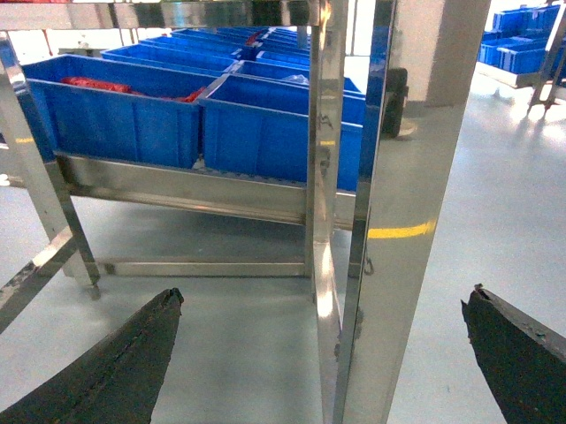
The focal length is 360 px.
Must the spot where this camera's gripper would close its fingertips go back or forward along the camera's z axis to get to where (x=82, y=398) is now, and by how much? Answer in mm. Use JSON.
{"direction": "back", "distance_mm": 37}

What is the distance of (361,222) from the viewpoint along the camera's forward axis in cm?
21.1

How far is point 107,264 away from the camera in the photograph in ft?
3.011

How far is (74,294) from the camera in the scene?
2.990 feet

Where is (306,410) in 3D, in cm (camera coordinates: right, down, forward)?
(3.5, 35.6, 65.8)

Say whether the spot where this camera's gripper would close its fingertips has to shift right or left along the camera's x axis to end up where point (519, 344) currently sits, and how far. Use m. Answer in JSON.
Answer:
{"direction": "right", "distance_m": 0.042}

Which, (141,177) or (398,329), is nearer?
(398,329)

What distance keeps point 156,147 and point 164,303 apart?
0.833 meters

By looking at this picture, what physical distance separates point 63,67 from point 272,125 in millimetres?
675

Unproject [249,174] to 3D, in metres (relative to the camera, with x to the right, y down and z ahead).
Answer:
(-0.096, -0.116, 0.896)

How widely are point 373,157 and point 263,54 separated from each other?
5.943 feet

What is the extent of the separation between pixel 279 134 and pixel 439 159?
70.0 cm

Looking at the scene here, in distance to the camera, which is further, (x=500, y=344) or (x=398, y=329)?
(x=398, y=329)

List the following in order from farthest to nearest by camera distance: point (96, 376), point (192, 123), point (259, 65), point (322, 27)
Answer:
1. point (259, 65)
2. point (192, 123)
3. point (322, 27)
4. point (96, 376)

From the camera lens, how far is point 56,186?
2.432 ft

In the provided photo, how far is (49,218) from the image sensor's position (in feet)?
2.718

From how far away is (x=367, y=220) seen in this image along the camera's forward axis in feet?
0.663

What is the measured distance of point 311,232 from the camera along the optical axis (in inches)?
31.58

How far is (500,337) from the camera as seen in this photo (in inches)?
3.27

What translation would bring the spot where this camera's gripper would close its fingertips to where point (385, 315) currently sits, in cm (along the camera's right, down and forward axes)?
(5.4, 3.9, 12.8)

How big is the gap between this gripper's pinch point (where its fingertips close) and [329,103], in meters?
0.614

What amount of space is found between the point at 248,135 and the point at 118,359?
2.635ft

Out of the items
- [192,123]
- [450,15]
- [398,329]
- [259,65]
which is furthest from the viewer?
[259,65]

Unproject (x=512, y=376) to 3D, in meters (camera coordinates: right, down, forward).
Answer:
(0.052, 0.036, 0.081)

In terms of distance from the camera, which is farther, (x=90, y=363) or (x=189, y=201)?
(x=189, y=201)

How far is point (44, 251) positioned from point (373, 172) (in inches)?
31.40

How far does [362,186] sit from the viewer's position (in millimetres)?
199
